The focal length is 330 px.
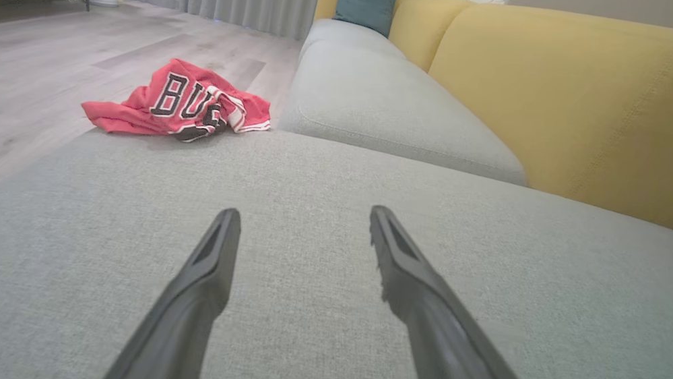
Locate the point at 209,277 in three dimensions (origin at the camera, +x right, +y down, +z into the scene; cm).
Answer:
(-3.0, 2.1, 7.5)

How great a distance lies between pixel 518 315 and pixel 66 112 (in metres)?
1.385

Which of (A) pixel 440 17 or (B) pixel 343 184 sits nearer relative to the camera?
(B) pixel 343 184

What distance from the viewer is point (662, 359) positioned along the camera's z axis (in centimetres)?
28.6

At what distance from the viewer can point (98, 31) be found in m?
1.936

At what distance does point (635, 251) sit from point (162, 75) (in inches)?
24.46

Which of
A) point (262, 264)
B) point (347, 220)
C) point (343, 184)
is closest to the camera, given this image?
point (262, 264)

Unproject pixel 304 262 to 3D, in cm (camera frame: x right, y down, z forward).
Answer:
(-2.6, 5.9, 26.4)

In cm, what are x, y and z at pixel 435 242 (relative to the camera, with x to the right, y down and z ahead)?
(9.6, 5.2, 33.2)

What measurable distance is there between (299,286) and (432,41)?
171.3 centimetres

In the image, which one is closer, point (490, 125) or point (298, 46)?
point (490, 125)

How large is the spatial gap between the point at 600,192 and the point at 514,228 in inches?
17.84

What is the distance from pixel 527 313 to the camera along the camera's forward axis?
28.5cm

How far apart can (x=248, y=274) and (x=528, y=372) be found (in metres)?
0.211

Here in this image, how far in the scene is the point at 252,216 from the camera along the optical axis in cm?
29.3

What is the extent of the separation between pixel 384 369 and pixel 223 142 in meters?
0.309

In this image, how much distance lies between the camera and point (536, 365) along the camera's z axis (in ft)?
0.811

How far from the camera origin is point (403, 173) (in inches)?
17.96

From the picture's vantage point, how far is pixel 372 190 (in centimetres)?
38.6

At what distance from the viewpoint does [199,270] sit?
0.076m

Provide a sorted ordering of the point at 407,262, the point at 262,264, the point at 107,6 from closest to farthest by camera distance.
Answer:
the point at 407,262, the point at 262,264, the point at 107,6

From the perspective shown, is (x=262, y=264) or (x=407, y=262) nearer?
(x=407, y=262)

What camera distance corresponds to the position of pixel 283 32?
3.478 metres
